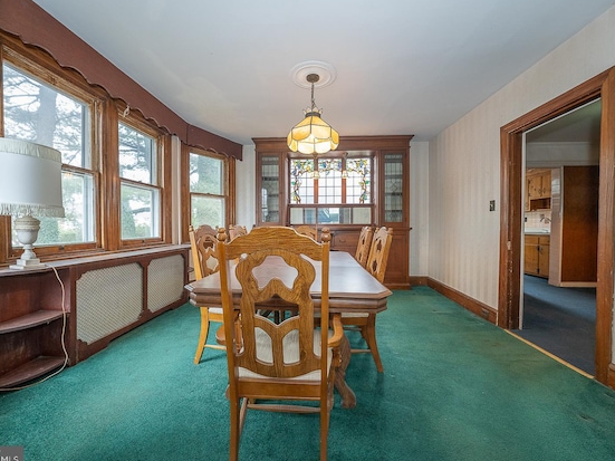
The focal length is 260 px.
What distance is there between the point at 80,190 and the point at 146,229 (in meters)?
0.96

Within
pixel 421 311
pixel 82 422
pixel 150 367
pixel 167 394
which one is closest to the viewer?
pixel 82 422

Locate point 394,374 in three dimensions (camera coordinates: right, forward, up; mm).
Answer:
(595, 1817, -990)

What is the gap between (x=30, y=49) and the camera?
1.85 m

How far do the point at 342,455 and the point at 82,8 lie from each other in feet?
9.80

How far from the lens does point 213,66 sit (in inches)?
92.6

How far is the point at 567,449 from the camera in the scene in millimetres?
1211

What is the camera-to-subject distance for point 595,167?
187 inches

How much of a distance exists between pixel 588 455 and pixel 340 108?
330cm

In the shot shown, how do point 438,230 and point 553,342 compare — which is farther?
point 438,230

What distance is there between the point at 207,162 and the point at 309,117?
8.65ft

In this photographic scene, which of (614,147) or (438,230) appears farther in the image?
(438,230)

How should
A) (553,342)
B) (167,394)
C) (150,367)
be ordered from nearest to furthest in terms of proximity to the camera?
(167,394), (150,367), (553,342)

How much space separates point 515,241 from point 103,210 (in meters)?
4.07

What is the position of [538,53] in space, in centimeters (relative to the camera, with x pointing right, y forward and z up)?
(187, 219, 144)

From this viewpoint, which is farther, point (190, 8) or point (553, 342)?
point (553, 342)

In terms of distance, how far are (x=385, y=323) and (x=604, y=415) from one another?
5.03ft

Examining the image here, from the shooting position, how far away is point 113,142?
2607mm

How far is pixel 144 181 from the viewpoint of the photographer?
321cm

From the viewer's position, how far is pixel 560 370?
6.22 ft

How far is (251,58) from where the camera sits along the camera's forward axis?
223 centimetres

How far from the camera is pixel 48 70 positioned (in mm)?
2020

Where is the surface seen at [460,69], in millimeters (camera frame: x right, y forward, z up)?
(1378, 2427, 1451)
